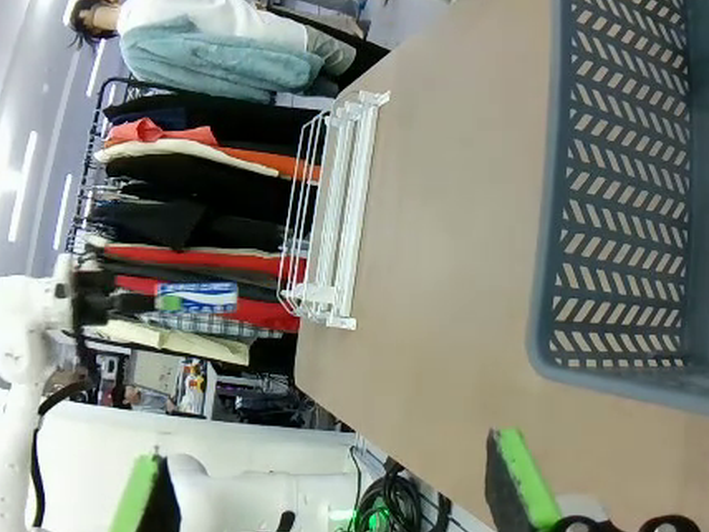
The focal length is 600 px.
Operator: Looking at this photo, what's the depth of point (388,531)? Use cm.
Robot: 75.4 cm
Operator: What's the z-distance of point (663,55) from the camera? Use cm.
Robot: 33.1 cm
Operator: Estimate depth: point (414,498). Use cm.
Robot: 76.0 cm
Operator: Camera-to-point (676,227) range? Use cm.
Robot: 33.0 cm
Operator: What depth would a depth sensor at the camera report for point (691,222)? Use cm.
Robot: 34.0 cm
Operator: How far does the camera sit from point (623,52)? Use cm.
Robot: 31.1 cm
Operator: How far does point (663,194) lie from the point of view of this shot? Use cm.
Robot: 32.4 cm
